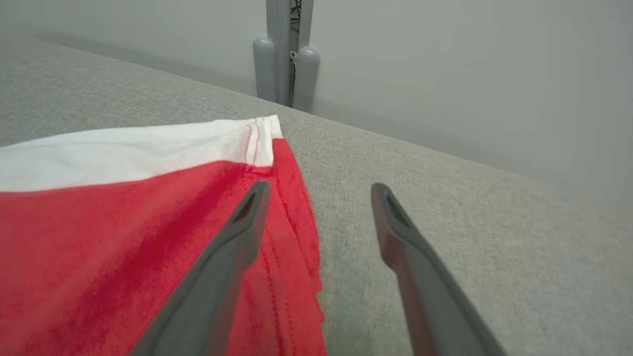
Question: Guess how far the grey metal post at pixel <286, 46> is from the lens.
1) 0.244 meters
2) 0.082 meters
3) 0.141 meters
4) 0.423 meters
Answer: 4

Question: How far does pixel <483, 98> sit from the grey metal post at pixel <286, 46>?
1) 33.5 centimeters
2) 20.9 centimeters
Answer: 1

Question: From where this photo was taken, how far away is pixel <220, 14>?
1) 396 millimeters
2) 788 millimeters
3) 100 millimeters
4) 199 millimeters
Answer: 1

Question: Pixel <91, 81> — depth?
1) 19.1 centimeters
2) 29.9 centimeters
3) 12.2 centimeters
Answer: 1

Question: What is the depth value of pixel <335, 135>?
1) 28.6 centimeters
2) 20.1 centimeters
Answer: 2

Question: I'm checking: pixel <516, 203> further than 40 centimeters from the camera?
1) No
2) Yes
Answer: 1

